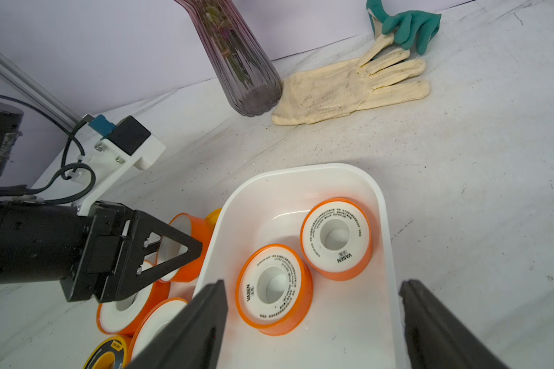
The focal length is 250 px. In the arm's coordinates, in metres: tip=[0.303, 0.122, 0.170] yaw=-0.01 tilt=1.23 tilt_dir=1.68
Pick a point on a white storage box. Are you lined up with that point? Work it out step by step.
White storage box: pixel (346, 341)
Going straight down, the gripper lands at: (369, 352)
Offset right in the picture ≈ -0.017 m
Offset up in the picture ≈ 0.007 m
Picture right, in the arm's axes = (cos(yaw), sin(yaw)) = (cos(-0.01), sin(-0.01)) = (1.000, -0.010)
Picture up, in the arm's axes = (-sin(yaw), cos(yaw)) = (0.010, 1.000)
Move = offset right · picture right + offset up · picture up = -0.017 · (1.000, -0.010) + 0.007 · (0.010, 1.000) = (-0.017, 0.007) m
Target = tip + move = (0.303, 0.122) + (-0.017, 0.007) = (0.286, 0.129) m
Length of the move = √((-0.017)² + 0.007²) = 0.018 m
Lined up (within 0.02 m)? 0.018 < 0.02, so yes
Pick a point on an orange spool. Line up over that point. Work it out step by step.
Orange spool: pixel (273, 285)
Going straight down, the gripper lands at: (369, 352)
Offset right in the picture ≈ -0.085 m
Offset up in the picture ≈ 0.051 m
Picture right, in the arm's axes = (cos(yaw), sin(yaw)) = (cos(-0.01), sin(-0.01)) = (1.000, -0.010)
Picture up, in the arm's axes = (-sin(yaw), cos(yaw)) = (0.010, 1.000)
Move = offset right · picture right + offset up · picture up = -0.085 · (1.000, -0.010) + 0.051 · (0.010, 1.000) = (-0.084, 0.052) m
Target = tip + move = (0.303, 0.122) + (-0.084, 0.052) = (0.219, 0.174) m
Length of the move = √((-0.084)² + 0.052²) = 0.099 m
Lined up before moving (within 0.02 m)? 0.099 ≥ 0.02, so no
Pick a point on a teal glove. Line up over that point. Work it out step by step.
Teal glove: pixel (420, 25)
Going straight down, the gripper lands at: (369, 352)
Offset right in the picture ≈ 0.146 m
Offset up in the picture ≈ 0.375 m
Picture right, in the arm's axes = (cos(yaw), sin(yaw)) = (cos(-0.01), sin(-0.01)) = (1.000, -0.010)
Picture up, in the arm's axes = (-sin(yaw), cos(yaw)) = (0.010, 1.000)
Move = offset right · picture right + offset up · picture up = 0.146 · (1.000, -0.010) + 0.375 · (0.010, 1.000) = (0.150, 0.374) m
Target = tip + move = (0.303, 0.122) + (0.150, 0.374) = (0.453, 0.496) m
Length of the move = √(0.150² + 0.374²) = 0.403 m
Lined up before moving (within 0.02 m)? 0.403 ≥ 0.02, so no
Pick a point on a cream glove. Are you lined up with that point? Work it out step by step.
Cream glove: pixel (339, 88)
Going straight down, the gripper lands at: (369, 352)
Offset right in the picture ≈ 0.006 m, ignoring height (the point only appears left of the landing spot because of the viewpoint)
Offset up in the picture ≈ 0.324 m
Picture right, in the arm's axes = (cos(yaw), sin(yaw)) = (cos(-0.01), sin(-0.01)) = (1.000, -0.010)
Picture up, in the arm's axes = (-sin(yaw), cos(yaw)) = (0.010, 1.000)
Move = offset right · picture right + offset up · picture up = 0.006 · (1.000, -0.010) + 0.324 · (0.010, 1.000) = (0.009, 0.324) m
Target = tip + move = (0.303, 0.122) + (0.009, 0.324) = (0.312, 0.446) m
Length of the move = √(0.009² + 0.324²) = 0.324 m
Lined up (within 0.02 m)? 0.324 ≥ 0.02, so no
